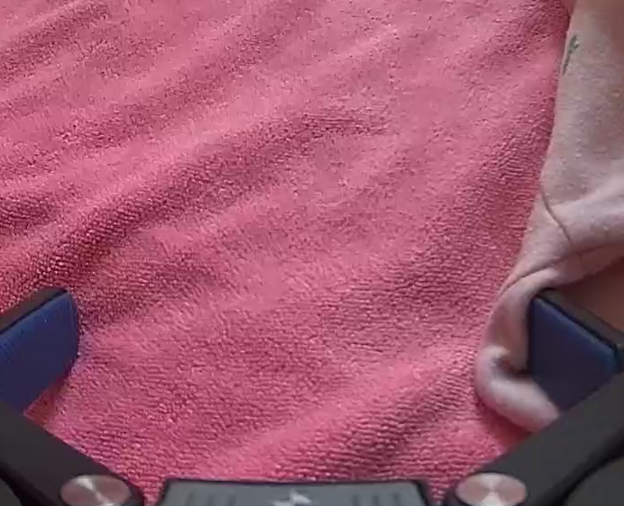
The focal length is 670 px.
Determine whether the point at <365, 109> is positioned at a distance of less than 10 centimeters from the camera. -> nope
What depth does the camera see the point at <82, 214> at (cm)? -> The depth of the point at <82, 214> is 16.3 centimeters.
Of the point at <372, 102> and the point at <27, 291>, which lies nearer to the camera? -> Looking at the point at <372, 102> and the point at <27, 291>, what sits nearer the lens is the point at <27, 291>.
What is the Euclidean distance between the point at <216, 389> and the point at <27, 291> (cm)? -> The vector from the point at <216, 389> to the point at <27, 291> has a length of 5.3 centimeters.
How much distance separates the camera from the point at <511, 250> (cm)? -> The point at <511, 250> is at a depth of 15.6 centimeters.
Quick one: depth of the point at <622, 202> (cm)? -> The depth of the point at <622, 202> is 14.0 centimeters.
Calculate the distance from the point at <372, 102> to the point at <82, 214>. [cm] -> The distance from the point at <372, 102> to the point at <82, 214> is 8.7 centimeters.
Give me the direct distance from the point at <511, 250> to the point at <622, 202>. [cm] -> Between the point at <511, 250> and the point at <622, 202>, the distance is 2.9 centimeters.
